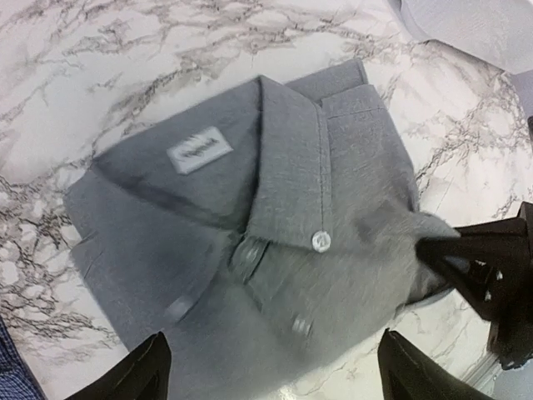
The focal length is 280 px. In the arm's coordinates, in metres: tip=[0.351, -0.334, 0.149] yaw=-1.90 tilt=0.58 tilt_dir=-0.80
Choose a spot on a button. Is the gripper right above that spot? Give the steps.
Button: at (321, 241)
Where the gripper would land: (229, 287)
Error right in the picture ≈ 0.067 m
Error up in the picture ≈ 0.035 m
Picture right, in the arm's axes = (cos(yaw), sin(yaw)) = (cos(-1.90), sin(-1.90)) = (-0.323, -0.946)
Picture up, in the arm's axes = (-sin(yaw), cos(yaw)) = (0.946, -0.323)
Move = error right × picture right + error up × picture up = 0.067 × (-0.323, -0.946) + 0.035 × (0.946, -0.323) = (0.011, -0.075) m
Target = tip + move = (0.351, -0.334) + (0.011, -0.075) = (0.362, -0.409) m
Length of the move = √(0.011² + (-0.075)²) = 0.076 m
Lined up (within 0.02 m)? 0.076 ≥ 0.02, so no
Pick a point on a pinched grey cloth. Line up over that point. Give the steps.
Pinched grey cloth: at (252, 227)
Where the gripper would land: (229, 287)
Error right in the picture ≈ 0.017 m
Error up in the picture ≈ 0.047 m
Picture right, in the arm's axes = (cos(yaw), sin(yaw)) = (cos(-1.90), sin(-1.90)) = (-0.323, -0.946)
Picture up, in the arm's axes = (-sin(yaw), cos(yaw)) = (0.946, -0.323)
Move = error right × picture right + error up × picture up = 0.017 × (-0.323, -0.946) + 0.047 × (0.946, -0.323) = (0.039, -0.031) m
Target = tip + move = (0.351, -0.334) + (0.039, -0.031) = (0.390, -0.365) m
Length of the move = √(0.039² + (-0.031)²) = 0.050 m
Already lined up (within 0.02 m)? 0.050 ≥ 0.02, so no
